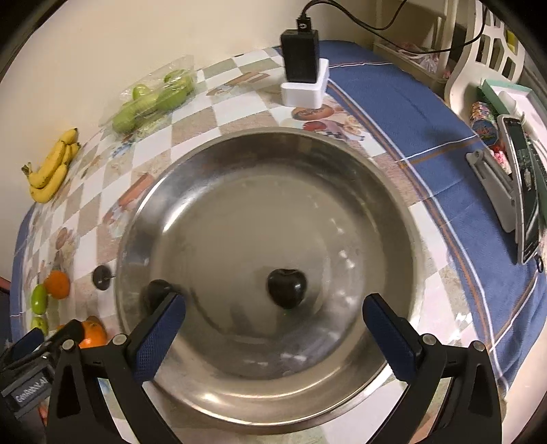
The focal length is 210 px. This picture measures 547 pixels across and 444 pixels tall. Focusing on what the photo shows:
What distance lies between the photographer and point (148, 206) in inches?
6.52

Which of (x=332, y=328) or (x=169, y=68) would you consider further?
(x=169, y=68)

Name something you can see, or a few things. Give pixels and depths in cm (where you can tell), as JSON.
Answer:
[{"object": "steel bowl", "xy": [393, 219], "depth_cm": 12.9}, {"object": "stand", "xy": [494, 191]}]

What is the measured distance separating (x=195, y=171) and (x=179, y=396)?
18.6 cm

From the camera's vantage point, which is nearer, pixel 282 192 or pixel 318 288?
pixel 318 288

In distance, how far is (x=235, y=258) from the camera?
0.164 m

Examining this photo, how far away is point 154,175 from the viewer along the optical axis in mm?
216

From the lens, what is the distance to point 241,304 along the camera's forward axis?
0.494 feet

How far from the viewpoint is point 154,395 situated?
127mm

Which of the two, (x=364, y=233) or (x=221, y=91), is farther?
(x=221, y=91)

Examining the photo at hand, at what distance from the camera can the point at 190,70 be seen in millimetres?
226

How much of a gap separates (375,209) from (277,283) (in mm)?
90

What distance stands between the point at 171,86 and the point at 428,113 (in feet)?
1.231

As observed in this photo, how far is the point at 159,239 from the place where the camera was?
174 mm

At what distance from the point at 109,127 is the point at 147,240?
0.262 metres

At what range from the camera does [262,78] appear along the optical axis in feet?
0.864

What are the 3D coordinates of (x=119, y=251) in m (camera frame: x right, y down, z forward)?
(-0.135, 0.015, 0.148)

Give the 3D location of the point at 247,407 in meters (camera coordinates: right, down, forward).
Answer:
(-0.017, 0.120, 0.108)
